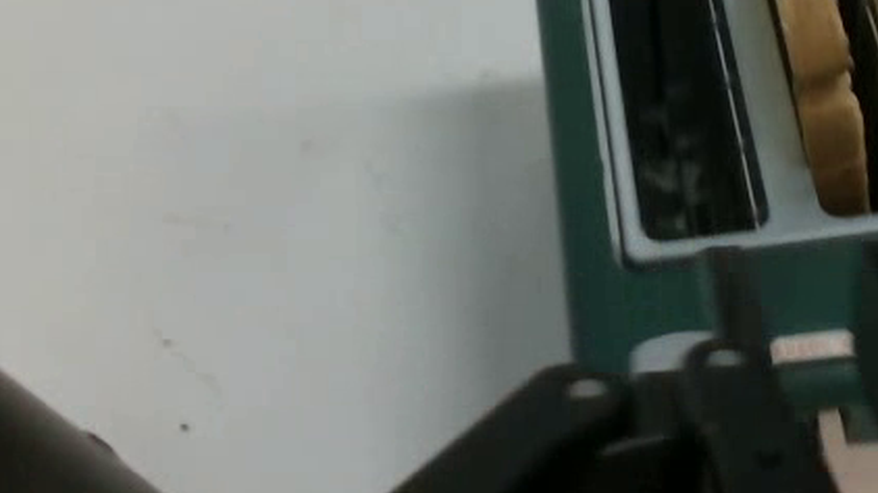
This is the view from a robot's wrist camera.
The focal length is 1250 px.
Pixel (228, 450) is 0 mm above the tabletop.
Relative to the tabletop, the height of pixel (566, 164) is 158 mm.
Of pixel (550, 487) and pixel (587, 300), pixel (550, 487) is higher.
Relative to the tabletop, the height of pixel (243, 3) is 0 mm.
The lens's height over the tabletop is 445 mm.
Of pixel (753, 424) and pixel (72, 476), pixel (753, 424) is higher.
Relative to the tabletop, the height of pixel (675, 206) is 78 mm.
